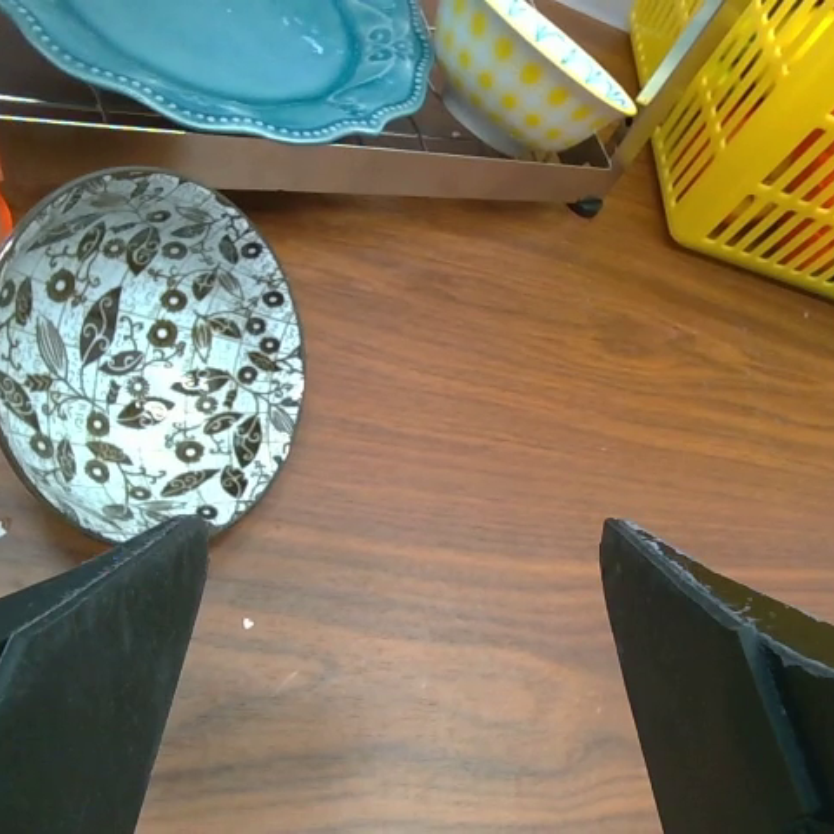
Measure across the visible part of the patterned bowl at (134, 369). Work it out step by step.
Physical size ≈ 11.1 cm
Opposite edges: (16, 231), (268, 483)
Size in pixels = √((268 − 16)² + (483 − 231)²) = 356 px
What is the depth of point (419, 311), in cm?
33.3
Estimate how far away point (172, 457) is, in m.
0.249
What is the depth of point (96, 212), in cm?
21.0
